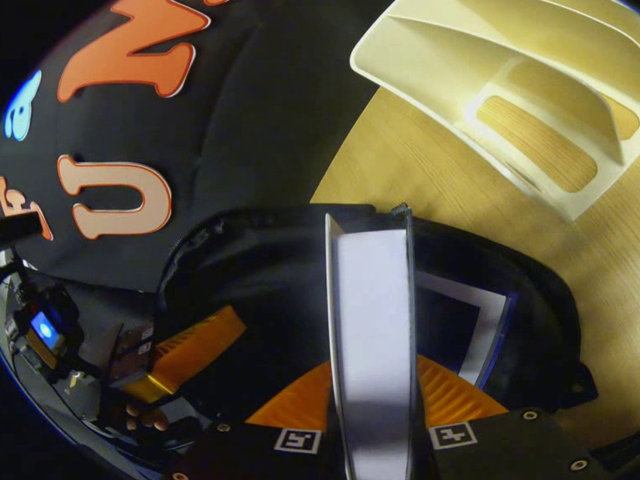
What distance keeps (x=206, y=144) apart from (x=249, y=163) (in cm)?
11.4

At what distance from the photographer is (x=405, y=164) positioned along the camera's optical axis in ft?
1.332

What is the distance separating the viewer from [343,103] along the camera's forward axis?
499 millimetres

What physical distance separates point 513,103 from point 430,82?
0.342 ft

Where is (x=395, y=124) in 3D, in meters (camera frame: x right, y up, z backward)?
(0.129, 0.242, -0.437)

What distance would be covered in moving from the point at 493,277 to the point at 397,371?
176 mm

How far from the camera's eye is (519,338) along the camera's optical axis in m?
0.180

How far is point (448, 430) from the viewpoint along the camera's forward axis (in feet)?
0.182

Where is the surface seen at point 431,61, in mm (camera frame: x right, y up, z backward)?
(111, 227, -214)

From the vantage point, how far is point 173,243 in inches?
26.66

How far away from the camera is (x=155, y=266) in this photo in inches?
28.39

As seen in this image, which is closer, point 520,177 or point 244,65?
point 520,177

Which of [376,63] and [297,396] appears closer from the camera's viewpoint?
[297,396]

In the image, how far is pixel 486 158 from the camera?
0.480ft

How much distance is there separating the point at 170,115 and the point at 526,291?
23.33 inches

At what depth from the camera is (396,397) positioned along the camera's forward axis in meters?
0.091

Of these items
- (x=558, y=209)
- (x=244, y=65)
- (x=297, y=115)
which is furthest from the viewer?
(x=297, y=115)
